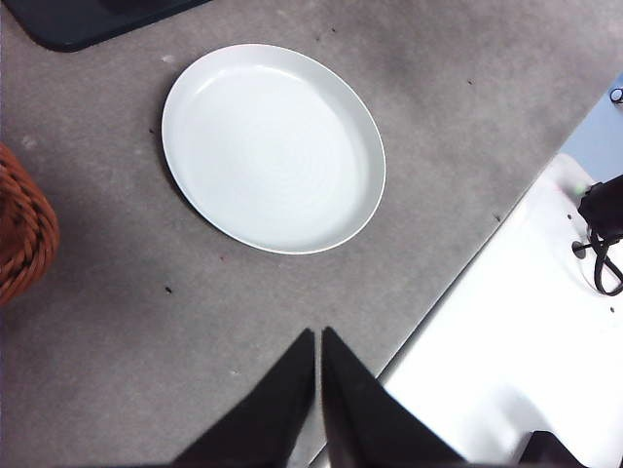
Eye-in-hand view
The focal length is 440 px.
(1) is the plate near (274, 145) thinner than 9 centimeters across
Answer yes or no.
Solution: no
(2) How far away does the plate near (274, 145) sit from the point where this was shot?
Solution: 37.0 centimeters
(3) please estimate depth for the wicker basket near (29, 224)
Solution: 22.8 centimeters
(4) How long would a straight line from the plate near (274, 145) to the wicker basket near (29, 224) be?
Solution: 19.3 centimeters
